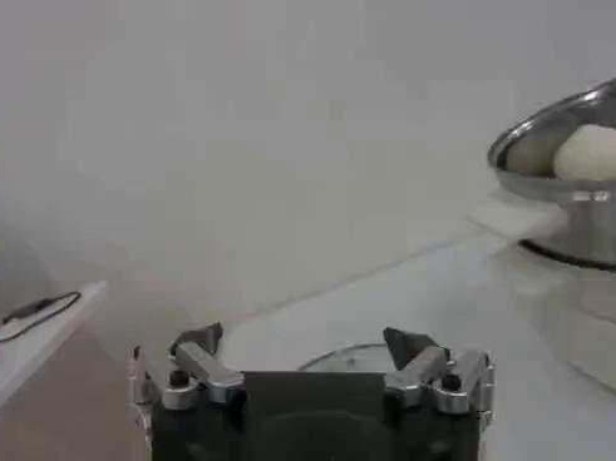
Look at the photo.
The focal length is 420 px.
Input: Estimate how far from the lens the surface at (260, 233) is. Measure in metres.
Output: approx. 0.761 metres
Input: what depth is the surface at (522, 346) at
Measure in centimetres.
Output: approx. 48.3 centimetres
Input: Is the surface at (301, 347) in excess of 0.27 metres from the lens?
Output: yes
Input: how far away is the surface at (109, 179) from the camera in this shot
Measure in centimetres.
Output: approx. 72.6 centimetres
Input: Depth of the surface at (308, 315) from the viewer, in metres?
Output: approx. 0.740 metres
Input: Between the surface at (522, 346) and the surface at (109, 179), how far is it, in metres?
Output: approx. 0.686 metres
